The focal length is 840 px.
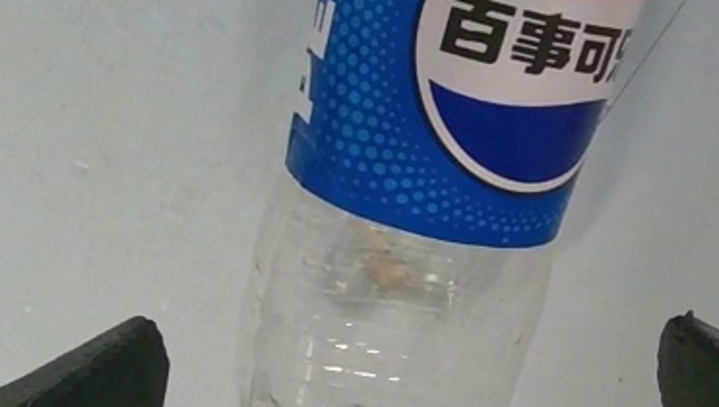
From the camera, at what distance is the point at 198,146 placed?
21.1cm

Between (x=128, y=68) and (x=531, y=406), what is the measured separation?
14.1 centimetres

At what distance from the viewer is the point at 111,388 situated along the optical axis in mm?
127

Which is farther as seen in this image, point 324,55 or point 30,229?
point 30,229

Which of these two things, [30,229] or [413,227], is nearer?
[413,227]

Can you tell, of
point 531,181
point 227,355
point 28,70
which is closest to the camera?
point 531,181

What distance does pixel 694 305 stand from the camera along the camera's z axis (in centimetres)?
21.5

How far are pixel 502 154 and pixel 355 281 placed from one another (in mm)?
37

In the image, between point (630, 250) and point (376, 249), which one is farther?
point (630, 250)

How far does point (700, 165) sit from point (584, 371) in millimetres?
66

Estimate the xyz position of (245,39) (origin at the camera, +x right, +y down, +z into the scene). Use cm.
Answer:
(-2.6, -3.8, 19.9)

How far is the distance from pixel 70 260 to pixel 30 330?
2.8 cm

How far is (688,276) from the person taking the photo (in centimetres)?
21.2

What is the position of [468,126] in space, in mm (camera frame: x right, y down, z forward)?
(19, -13, 143)

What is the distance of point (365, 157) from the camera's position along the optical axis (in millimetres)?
149

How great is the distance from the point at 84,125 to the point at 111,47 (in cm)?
2.2

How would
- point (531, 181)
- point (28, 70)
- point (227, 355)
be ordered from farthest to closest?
point (227, 355)
point (28, 70)
point (531, 181)

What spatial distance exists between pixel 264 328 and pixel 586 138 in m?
0.075

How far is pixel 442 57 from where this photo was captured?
0.139m

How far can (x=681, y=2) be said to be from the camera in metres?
0.184

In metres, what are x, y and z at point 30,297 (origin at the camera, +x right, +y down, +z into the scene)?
(-0.091, 0.026, 0.235)

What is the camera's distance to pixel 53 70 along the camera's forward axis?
207mm

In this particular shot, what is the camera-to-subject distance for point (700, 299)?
214 mm
